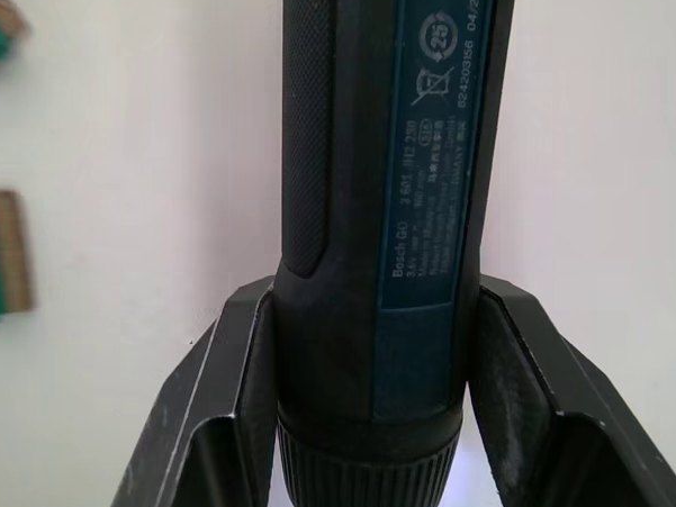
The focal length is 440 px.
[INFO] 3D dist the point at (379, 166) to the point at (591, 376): 4 centimetres
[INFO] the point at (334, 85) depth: 6 centimetres
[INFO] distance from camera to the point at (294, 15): 6 centimetres
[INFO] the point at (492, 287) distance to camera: 8 centimetres
